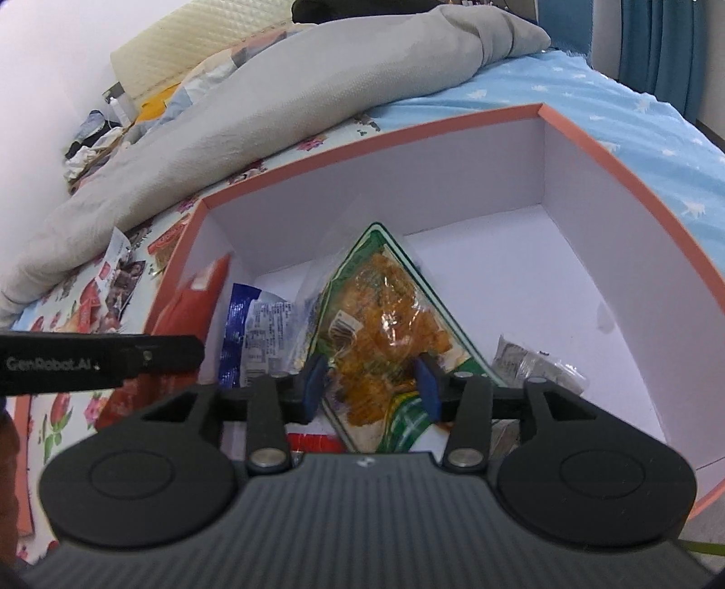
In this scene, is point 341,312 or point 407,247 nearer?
point 341,312

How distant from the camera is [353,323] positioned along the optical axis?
0.145 m

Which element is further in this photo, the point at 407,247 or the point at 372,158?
the point at 407,247

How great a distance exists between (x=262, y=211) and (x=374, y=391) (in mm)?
226

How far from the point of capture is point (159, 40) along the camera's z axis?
121.4 centimetres

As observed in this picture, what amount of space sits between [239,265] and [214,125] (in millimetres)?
380

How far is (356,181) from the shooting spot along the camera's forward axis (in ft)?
0.951

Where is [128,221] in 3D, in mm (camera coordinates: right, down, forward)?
(-469, -113, 528)

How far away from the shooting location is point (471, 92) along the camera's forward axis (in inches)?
21.10

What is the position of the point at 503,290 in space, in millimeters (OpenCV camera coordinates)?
(116, 9, 274)

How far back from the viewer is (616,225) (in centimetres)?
19.1

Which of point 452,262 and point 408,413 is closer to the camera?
point 408,413

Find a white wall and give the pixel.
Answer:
[45, 68]

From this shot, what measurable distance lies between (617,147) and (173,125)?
947mm

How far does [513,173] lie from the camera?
0.292m

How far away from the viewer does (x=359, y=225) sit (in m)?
0.326

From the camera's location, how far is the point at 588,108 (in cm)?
43.3

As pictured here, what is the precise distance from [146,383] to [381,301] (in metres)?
0.128
